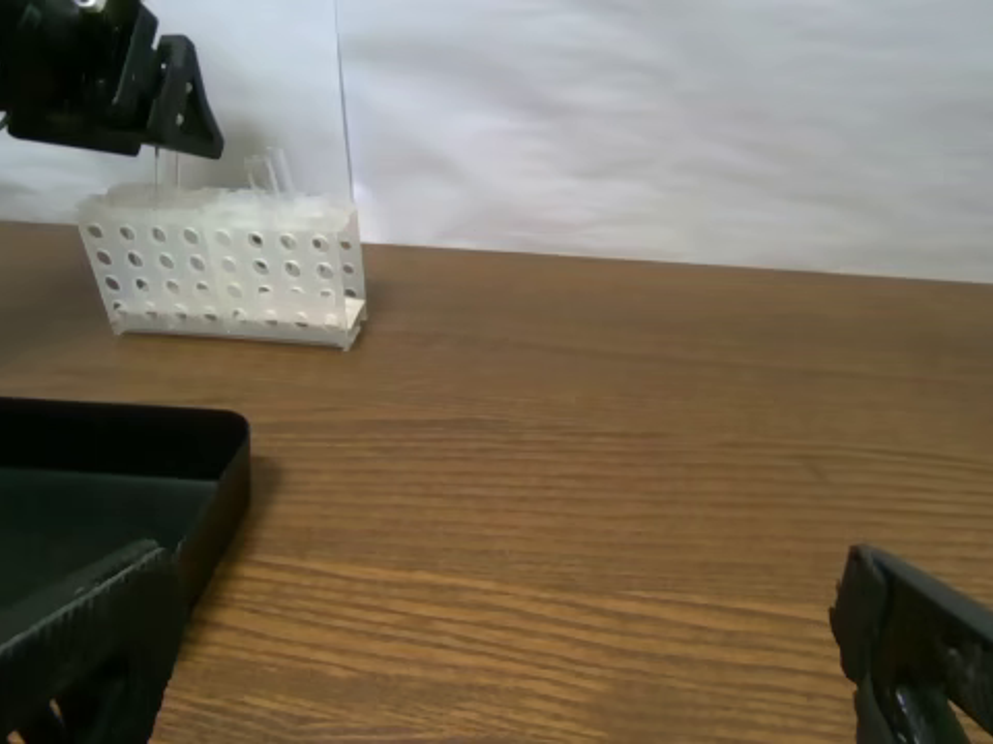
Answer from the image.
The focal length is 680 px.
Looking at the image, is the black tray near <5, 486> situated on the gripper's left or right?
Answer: Left
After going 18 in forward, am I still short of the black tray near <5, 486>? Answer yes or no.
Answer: No
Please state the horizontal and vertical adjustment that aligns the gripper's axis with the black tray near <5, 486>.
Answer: Left 10.5 in and down 5.7 in
